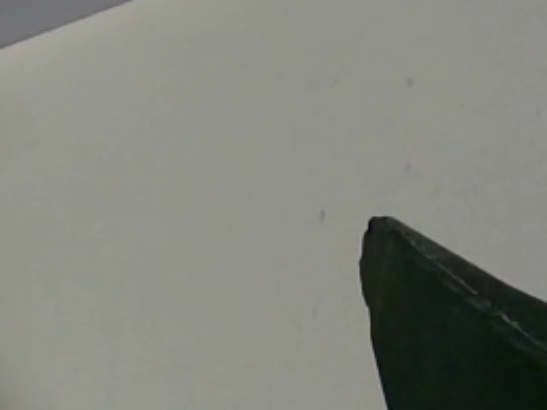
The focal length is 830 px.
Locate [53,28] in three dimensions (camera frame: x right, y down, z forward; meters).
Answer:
(-0.211, -0.170, 0.768)

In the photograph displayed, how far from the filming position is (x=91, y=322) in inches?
22.05

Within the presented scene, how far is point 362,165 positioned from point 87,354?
22.2 cm

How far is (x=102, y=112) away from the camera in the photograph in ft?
2.220

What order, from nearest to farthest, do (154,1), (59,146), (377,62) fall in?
(377,62) < (59,146) < (154,1)

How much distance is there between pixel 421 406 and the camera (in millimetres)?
122

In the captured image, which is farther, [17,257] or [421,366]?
[17,257]

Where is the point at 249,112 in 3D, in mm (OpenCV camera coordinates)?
(-19, -70, 624)

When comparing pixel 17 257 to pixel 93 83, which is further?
pixel 93 83

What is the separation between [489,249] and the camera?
19.76 inches

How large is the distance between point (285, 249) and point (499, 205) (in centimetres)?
13.3

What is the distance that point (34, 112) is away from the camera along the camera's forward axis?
705mm

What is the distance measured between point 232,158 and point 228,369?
0.530ft

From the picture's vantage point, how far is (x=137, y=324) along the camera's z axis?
0.547m

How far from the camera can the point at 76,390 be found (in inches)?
21.03

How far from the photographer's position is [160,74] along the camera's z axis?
68.0 centimetres

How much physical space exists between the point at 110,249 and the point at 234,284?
10.6 cm

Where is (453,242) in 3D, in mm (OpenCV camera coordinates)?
(104, 21, 512)

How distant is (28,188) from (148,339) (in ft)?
0.630

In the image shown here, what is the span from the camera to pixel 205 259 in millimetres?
561

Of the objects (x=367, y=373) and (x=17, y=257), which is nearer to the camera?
(x=367, y=373)

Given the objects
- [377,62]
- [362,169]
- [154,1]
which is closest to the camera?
[362,169]

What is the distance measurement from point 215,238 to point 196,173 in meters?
0.061
